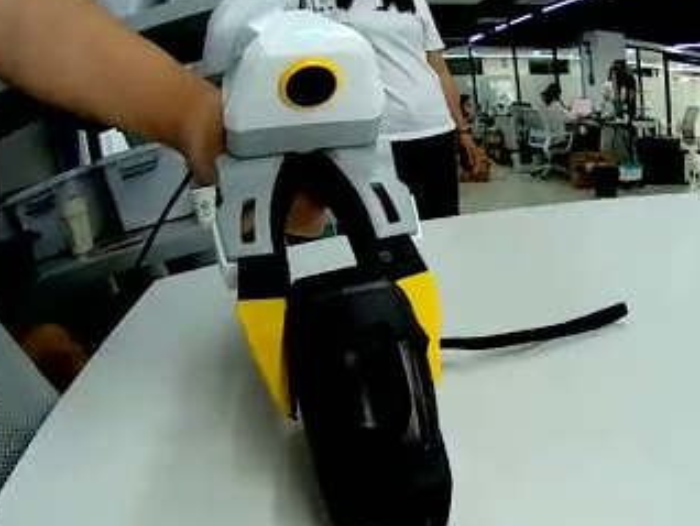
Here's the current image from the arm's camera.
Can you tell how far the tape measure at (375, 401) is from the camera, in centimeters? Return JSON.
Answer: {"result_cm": 13.3}
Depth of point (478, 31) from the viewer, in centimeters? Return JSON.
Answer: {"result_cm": 529.4}
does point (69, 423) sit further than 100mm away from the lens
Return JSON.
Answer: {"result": true}
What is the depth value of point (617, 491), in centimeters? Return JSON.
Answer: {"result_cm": 13.8}
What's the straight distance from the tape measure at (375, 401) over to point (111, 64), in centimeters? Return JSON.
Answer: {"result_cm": 28.3}
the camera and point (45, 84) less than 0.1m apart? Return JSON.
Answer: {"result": false}
